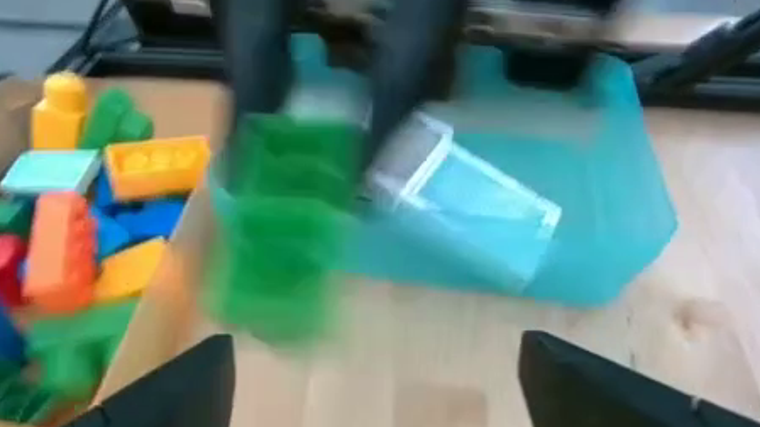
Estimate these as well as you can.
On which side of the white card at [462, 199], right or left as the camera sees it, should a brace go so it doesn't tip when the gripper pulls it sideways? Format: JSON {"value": "left"}
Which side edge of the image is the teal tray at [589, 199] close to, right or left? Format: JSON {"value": "right"}
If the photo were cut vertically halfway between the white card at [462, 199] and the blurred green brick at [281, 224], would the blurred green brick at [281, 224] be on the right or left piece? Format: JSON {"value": "left"}
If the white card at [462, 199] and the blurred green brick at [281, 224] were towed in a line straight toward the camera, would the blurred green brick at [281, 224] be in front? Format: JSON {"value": "yes"}
